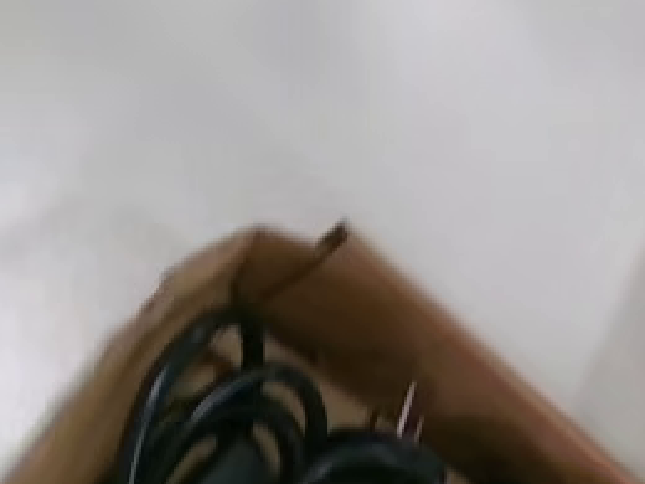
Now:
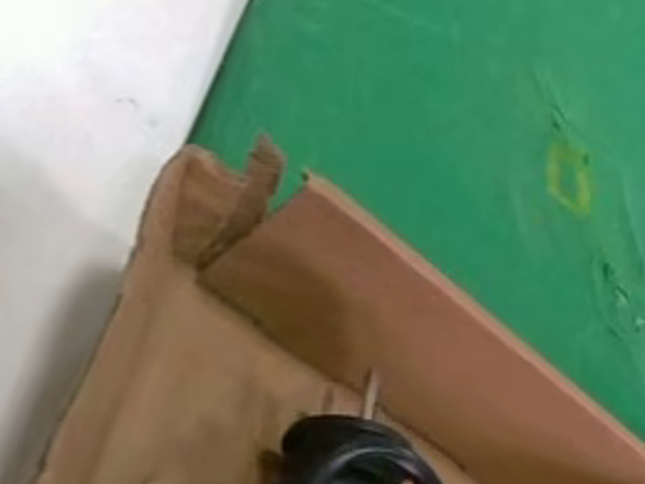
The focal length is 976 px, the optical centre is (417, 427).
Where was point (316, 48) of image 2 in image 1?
out of view
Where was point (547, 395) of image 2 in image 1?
out of view
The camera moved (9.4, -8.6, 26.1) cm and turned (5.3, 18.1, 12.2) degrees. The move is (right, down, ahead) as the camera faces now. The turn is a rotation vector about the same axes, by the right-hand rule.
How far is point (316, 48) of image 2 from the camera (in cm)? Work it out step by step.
In image 1: out of view, so can't triangulate
Depth ~ 36.9 cm
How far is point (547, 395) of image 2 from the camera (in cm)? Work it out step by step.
In image 1: out of view, so can't triangulate
Depth ~ 30.3 cm
